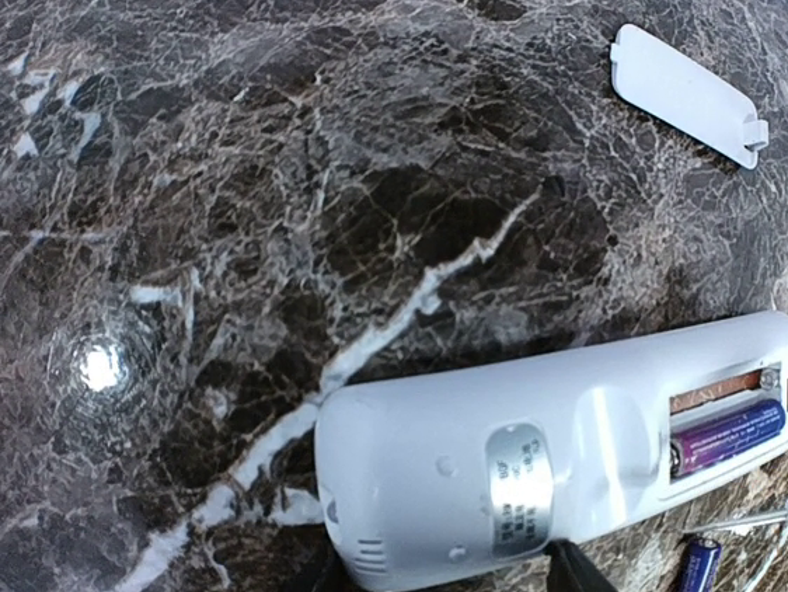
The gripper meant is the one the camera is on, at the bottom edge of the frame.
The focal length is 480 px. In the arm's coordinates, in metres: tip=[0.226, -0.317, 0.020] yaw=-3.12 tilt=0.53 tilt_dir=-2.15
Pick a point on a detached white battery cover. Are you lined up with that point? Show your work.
Detached white battery cover: at (652, 76)
Spot straight below the gripper: (448, 568)
Error right in the picture ≈ 0.066 m
Error up in the picture ≈ 0.122 m
Picture right, in the arm's axes = (cos(yaw), sin(yaw)) = (cos(-3.12), sin(-3.12)) = (-1.000, -0.022)
Picture up, in the arm's axes = (-sin(yaw), cos(yaw)) = (0.022, -1.000)
Move = error right × picture right + error up × picture up = 0.066 × (-1.000, -0.022) + 0.122 × (0.022, -1.000) = (-0.063, -0.123) m
New position = tip + move = (0.226, -0.317) + (-0.063, -0.123) = (0.163, -0.440) m
Length of the move = √((-0.063)² + (-0.123)²) = 0.138 m
Lined up (within 0.02 m)? 0.138 ≥ 0.02, so no
